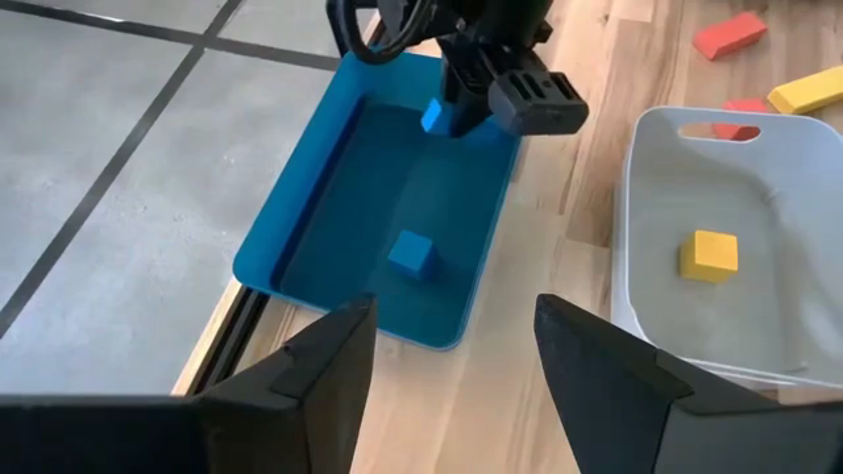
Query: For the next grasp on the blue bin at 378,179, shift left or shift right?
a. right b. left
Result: b
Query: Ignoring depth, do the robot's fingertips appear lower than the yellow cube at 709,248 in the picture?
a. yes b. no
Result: a
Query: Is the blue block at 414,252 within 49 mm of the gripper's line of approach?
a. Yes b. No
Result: b
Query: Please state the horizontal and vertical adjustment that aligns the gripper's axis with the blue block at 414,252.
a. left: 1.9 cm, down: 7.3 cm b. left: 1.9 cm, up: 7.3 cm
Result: a
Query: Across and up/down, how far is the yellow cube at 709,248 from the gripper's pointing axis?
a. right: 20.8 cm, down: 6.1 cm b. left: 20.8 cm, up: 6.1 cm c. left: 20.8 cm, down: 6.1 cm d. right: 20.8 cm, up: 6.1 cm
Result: a
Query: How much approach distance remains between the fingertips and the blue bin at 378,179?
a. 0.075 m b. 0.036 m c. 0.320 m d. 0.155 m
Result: c
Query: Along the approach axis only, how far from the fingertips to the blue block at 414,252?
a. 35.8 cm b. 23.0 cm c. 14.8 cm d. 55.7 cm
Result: b
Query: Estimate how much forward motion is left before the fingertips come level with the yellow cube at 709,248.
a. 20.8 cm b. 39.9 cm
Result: a
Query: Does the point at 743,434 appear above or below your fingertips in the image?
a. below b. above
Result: a
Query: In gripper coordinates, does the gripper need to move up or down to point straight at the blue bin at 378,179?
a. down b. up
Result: a
